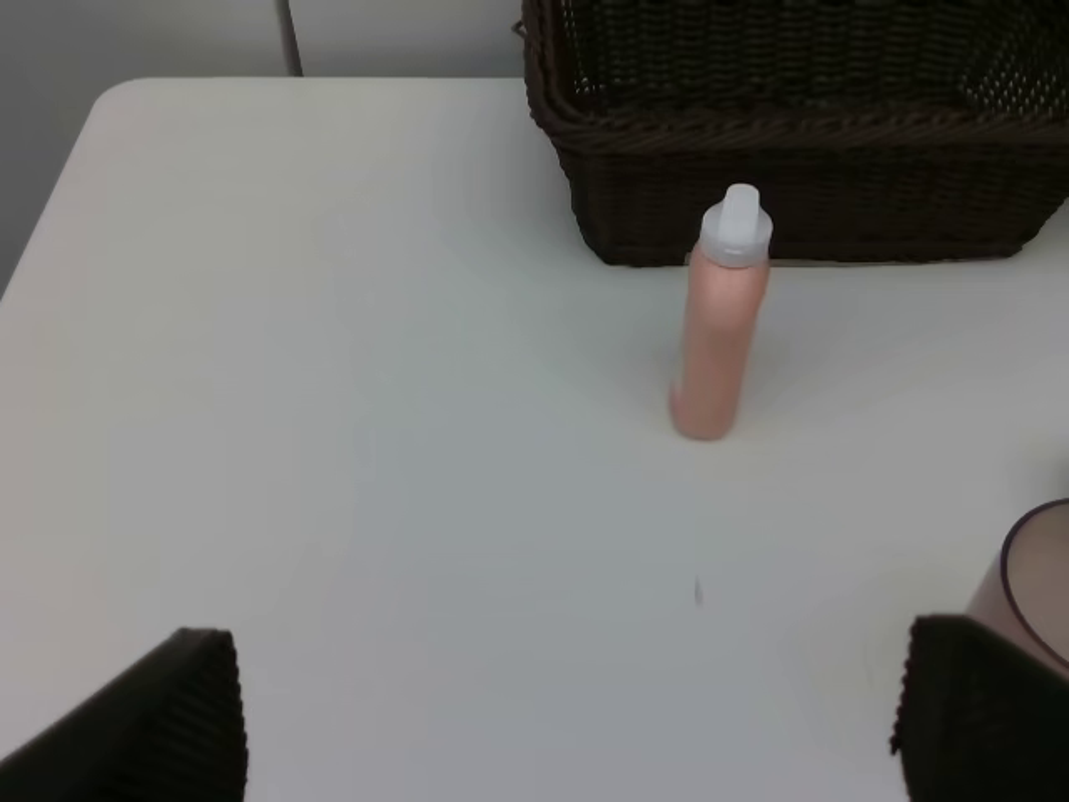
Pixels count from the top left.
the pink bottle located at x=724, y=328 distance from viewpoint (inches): 16.2
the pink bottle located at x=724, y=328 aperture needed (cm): 2.9
